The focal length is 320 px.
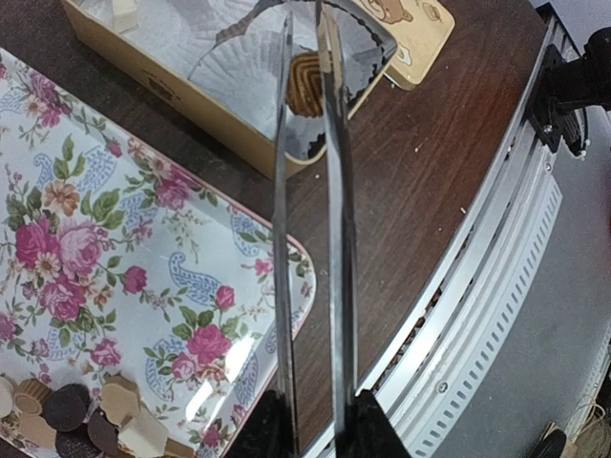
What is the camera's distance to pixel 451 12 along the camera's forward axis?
10.26 inches

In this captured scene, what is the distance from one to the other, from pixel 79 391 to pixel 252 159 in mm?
174

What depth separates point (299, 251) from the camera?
18.3 cm

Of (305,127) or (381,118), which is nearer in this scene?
(305,127)

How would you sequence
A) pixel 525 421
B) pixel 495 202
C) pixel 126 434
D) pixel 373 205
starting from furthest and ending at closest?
pixel 525 421
pixel 495 202
pixel 373 205
pixel 126 434

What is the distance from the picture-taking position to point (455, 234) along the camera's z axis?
25.2cm

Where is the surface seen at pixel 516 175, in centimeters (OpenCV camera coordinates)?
(21.0, -6.5, 28.4)

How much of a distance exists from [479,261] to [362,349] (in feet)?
0.443

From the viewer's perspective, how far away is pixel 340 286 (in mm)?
75

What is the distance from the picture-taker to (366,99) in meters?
0.222

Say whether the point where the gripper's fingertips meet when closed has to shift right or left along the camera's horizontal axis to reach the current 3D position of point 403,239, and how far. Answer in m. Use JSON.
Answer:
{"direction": "right", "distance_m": 0.065}

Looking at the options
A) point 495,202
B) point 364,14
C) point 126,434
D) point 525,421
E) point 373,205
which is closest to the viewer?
point 126,434

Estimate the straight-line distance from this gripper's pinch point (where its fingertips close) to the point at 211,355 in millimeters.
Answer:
107

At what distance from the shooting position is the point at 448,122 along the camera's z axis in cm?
25.1

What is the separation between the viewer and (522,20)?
31.6cm

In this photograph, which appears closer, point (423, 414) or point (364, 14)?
point (364, 14)

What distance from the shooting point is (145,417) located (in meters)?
0.155

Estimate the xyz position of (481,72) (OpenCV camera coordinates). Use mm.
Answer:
(173, -170, 271)

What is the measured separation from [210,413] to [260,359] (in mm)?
51

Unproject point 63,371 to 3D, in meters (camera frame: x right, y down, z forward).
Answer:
(-0.151, 0.081, 0.143)

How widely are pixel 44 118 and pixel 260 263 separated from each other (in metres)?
0.166

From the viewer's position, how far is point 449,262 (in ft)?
0.817

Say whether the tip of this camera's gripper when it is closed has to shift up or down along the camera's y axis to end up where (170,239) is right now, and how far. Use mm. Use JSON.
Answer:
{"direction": "up", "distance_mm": 52}

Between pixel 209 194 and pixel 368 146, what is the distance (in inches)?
4.64

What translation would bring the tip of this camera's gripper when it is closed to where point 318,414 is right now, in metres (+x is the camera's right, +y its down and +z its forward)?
(0.002, 0.075, 0.116)

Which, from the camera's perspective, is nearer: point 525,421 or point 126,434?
point 126,434
